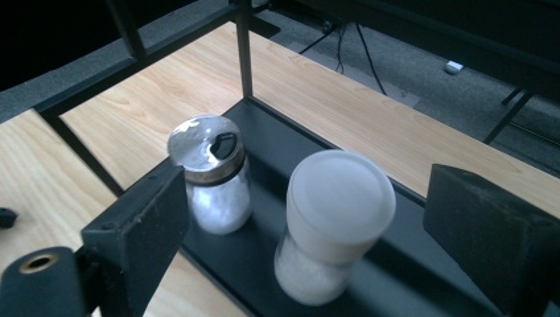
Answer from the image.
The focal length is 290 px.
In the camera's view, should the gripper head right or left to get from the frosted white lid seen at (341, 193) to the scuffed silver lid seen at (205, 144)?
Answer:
left
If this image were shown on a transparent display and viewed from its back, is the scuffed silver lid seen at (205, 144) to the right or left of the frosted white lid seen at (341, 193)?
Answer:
right
